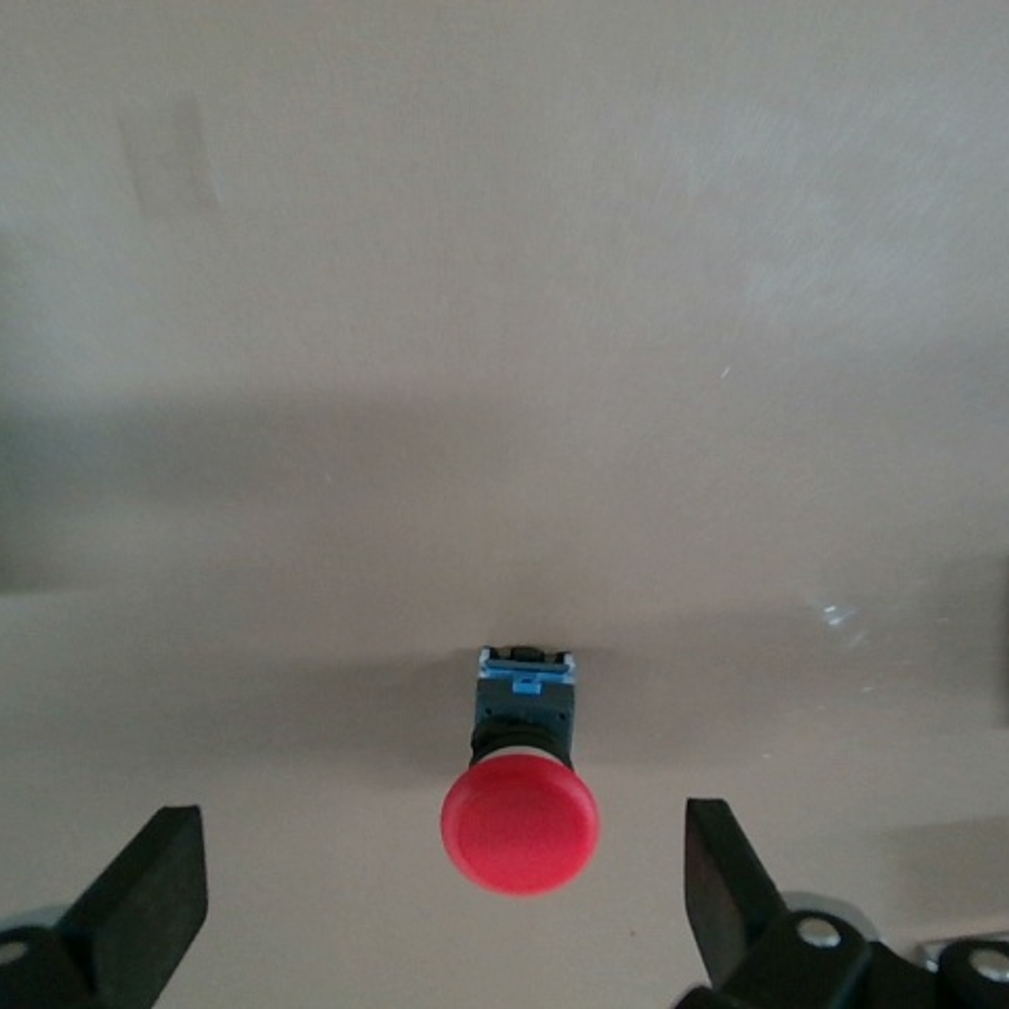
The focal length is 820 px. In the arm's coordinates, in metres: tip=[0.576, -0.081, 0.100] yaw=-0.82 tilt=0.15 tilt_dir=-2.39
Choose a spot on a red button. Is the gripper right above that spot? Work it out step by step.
Red button: pixel (520, 827)
Going straight down, the gripper lands at: (468, 631)
Offset right in the image ≈ 0.014 m
Offset up in the image ≈ -0.021 m
Image right, in the arm's axes = (cos(yaw), sin(yaw)) = (cos(-0.82), sin(-0.82)) = (0.682, -0.731)
Image up, in the arm's axes = (-sin(yaw), cos(yaw)) = (0.731, 0.682)
Move = offset right * image right + offset up * image up = 0.014 * (0.682, -0.731) + (-0.021) * (0.731, 0.682) = (-0.006, -0.025) m
Goal = tip + move = (0.576, -0.081) + (-0.006, -0.025) = (0.570, -0.106) m
Distance to move = sqrt((-0.006)^2 + (-0.025)^2) = 0.026 m
Lined up (within 0.02 m)? 0.026 >= 0.02, so no
